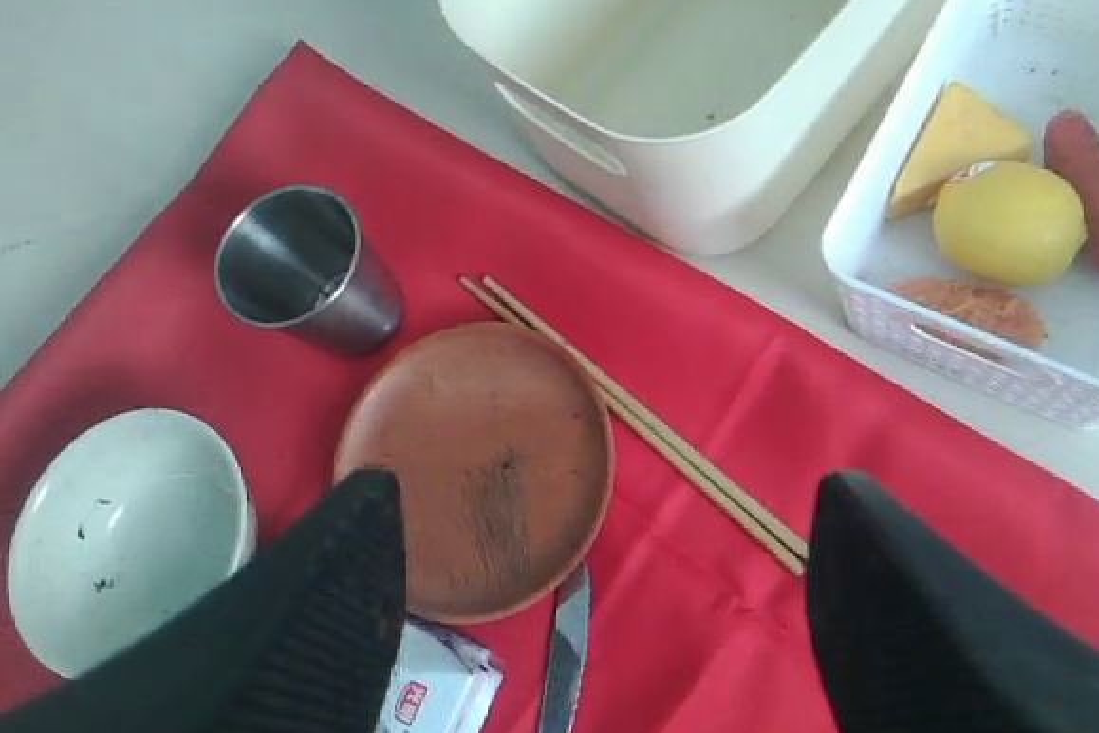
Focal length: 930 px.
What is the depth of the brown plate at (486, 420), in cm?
49.3
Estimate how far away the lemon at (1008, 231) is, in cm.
43.0
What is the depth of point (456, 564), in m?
0.461
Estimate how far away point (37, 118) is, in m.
0.672
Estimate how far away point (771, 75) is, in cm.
53.4
